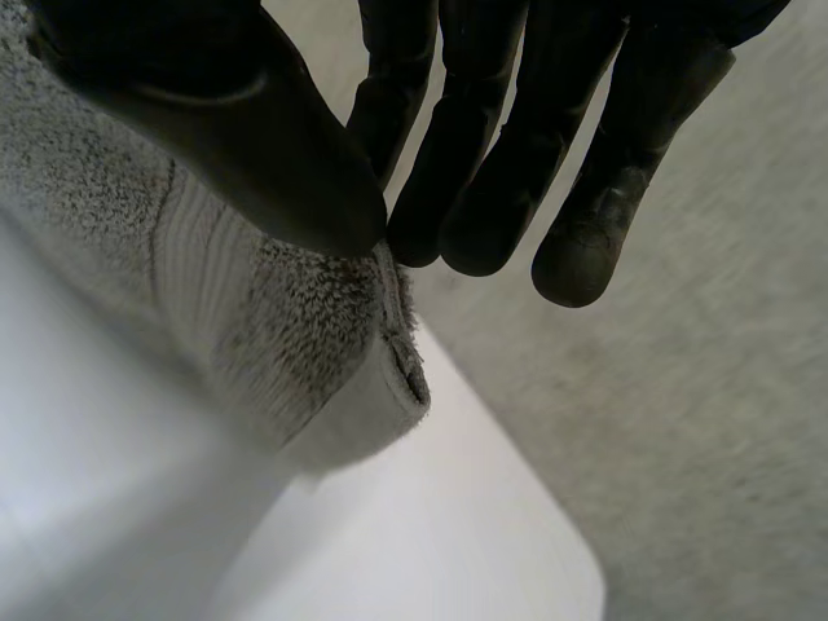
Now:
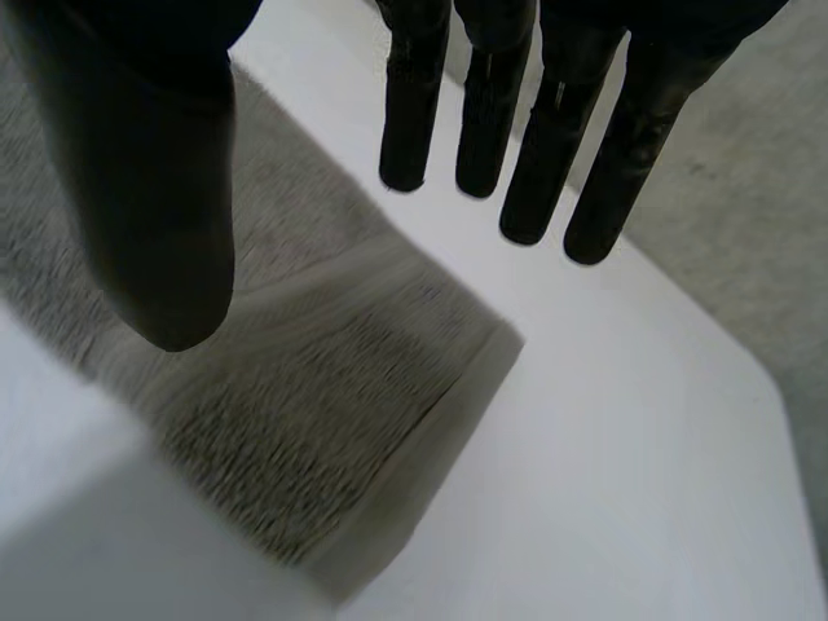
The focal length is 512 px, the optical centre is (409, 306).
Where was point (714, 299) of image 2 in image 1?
[565, 494]
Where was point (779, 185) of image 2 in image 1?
[619, 413]
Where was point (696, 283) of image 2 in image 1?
[552, 478]
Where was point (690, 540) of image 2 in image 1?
out of view
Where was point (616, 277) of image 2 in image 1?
[475, 474]
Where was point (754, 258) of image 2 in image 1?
[598, 467]
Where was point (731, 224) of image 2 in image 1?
[582, 435]
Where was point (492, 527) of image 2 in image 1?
out of view
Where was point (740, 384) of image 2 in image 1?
[567, 583]
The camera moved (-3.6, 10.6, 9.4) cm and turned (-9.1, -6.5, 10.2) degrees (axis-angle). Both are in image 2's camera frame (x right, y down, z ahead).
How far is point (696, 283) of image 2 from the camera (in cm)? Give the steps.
Match in image 1: (552, 478)
Lens distortion: small
With the camera's turn undone = (552, 478) rotated by (9.1, 6.5, -10.2) degrees = (632, 364)
Disparity in y = 364 - 283 = 81 px
Pixels from centre = 364 - 306 = 58 px
Depth = (focal length · move down - pixels from centre · move ahead) / disparity = (512 · 10.6 - 58 · 9.4) / 81 = (5427.2 - 545.2) / 81 = 4882 / 81 = 60.3 cm
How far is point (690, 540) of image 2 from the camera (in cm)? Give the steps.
Match in image 1: out of view, so can't triangulate
Depth ≈ 29.6 cm
